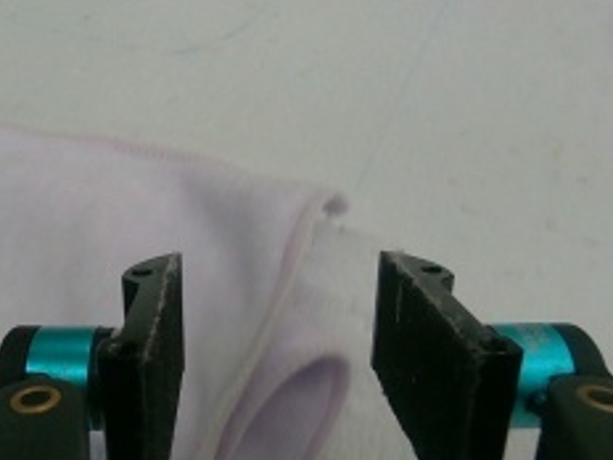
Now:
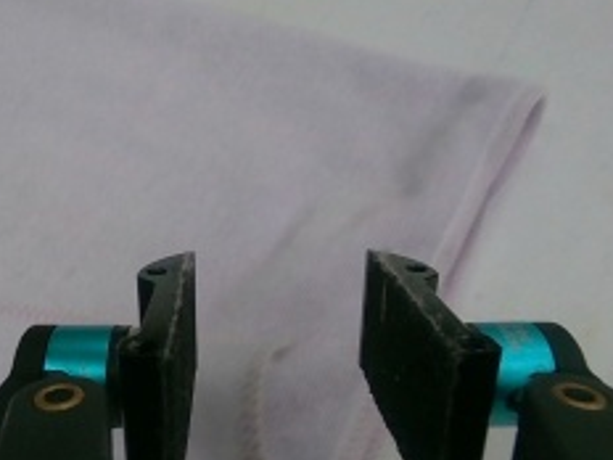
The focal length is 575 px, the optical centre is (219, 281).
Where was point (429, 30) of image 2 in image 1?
out of view
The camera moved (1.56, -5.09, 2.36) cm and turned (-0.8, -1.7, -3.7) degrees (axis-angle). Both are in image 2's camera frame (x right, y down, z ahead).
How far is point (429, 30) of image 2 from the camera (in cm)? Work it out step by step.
Match in image 1: out of view, so can't triangulate
Depth by eye ~ 22.7 cm
